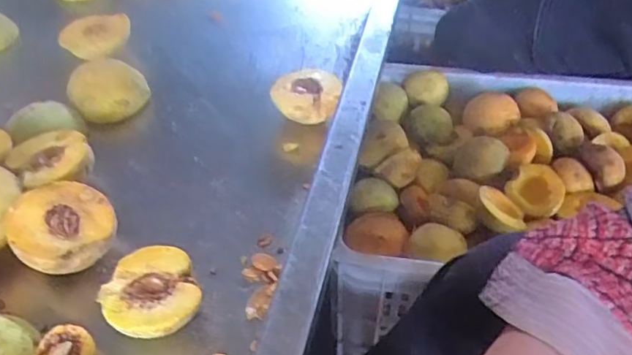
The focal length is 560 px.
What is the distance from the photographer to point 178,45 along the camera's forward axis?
60.3 centimetres

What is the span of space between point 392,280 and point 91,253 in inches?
12.39

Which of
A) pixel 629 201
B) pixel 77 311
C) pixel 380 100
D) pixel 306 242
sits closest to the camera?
pixel 629 201

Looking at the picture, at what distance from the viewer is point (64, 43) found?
56.5 centimetres

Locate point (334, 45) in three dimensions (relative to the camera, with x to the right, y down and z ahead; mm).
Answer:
(20, -143, 600)

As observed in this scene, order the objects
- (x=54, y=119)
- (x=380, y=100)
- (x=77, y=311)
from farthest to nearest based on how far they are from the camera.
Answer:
(x=380, y=100) > (x=54, y=119) > (x=77, y=311)

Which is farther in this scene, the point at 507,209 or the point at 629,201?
the point at 507,209

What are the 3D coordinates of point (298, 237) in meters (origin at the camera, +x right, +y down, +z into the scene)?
(-0.011, 0.039, 0.356)

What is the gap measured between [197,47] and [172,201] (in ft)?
0.749

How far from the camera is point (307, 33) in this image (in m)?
0.624

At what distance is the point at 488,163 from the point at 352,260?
0.731ft

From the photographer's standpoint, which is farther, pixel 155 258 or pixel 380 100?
pixel 380 100

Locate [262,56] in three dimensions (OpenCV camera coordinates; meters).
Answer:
(-0.056, -0.129, 0.591)

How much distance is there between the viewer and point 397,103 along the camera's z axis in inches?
30.43

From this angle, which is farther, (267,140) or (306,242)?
(267,140)

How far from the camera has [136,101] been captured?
521mm

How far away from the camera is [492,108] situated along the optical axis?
2.424 feet

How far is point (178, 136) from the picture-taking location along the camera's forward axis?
0.503 metres

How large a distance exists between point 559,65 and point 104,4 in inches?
25.94

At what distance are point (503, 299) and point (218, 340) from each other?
0.623ft

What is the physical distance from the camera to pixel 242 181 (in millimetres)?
465

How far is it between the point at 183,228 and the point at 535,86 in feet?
1.853

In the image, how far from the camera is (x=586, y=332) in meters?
0.235
